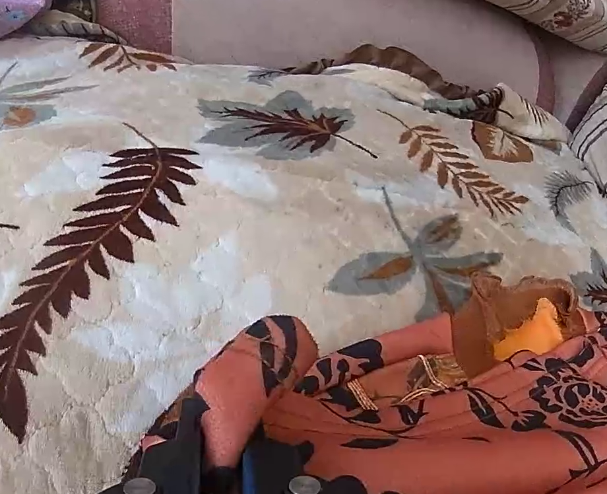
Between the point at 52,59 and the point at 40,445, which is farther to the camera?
the point at 52,59

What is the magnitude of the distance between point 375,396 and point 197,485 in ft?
0.364

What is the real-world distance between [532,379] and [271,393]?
14.7 cm

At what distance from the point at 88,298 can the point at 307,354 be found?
11.1cm

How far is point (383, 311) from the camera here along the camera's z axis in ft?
0.722

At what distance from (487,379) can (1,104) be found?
411 millimetres

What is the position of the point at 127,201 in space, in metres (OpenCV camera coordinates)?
(-0.101, -0.029, 0.219)

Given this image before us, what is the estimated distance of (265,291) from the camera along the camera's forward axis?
0.204m

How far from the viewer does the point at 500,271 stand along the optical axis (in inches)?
11.30

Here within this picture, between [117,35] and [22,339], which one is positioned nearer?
[22,339]

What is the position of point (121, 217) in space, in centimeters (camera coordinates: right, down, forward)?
(-10.1, -1.9, 21.0)

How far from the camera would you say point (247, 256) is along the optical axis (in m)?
0.217

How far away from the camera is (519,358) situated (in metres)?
0.193

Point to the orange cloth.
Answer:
[479,465]

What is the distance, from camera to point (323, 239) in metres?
0.245

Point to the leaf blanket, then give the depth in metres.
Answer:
(57,247), 0.182 metres

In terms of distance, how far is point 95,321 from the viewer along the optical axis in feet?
0.530

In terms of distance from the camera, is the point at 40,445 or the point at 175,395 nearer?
the point at 40,445

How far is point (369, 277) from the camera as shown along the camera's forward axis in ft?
0.771
